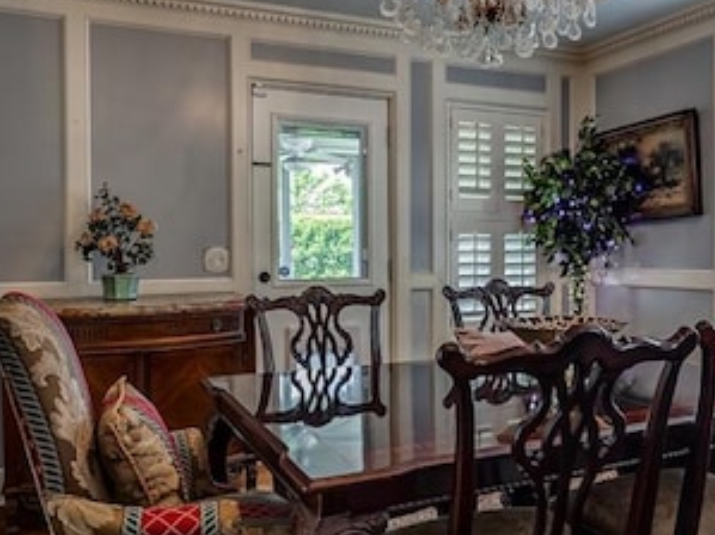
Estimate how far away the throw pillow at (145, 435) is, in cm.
177.1
